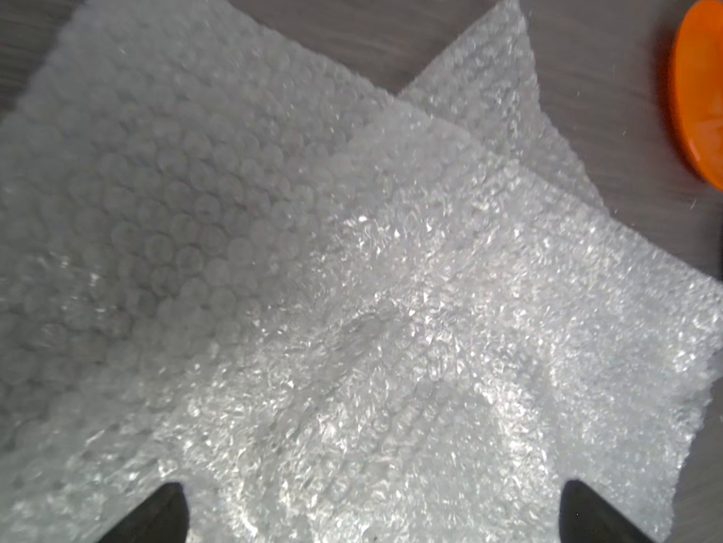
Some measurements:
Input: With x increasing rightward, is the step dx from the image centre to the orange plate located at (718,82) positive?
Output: Yes
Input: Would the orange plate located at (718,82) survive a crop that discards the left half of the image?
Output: Yes
